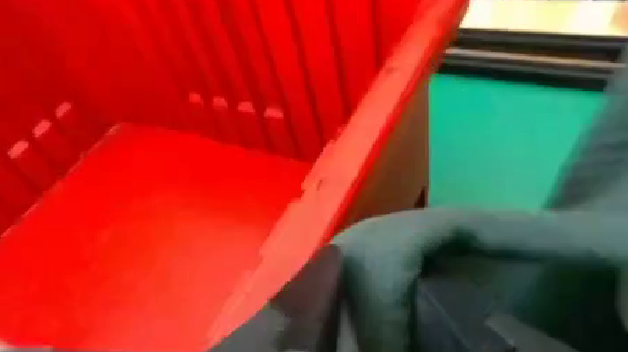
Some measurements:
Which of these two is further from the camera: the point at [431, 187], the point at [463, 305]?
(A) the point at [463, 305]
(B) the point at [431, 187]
B
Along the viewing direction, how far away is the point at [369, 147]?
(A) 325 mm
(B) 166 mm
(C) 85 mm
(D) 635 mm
B
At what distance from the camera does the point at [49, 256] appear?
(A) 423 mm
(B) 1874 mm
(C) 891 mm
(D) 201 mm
A
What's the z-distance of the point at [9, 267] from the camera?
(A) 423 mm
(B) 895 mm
A
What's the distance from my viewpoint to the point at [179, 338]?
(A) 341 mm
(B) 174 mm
A
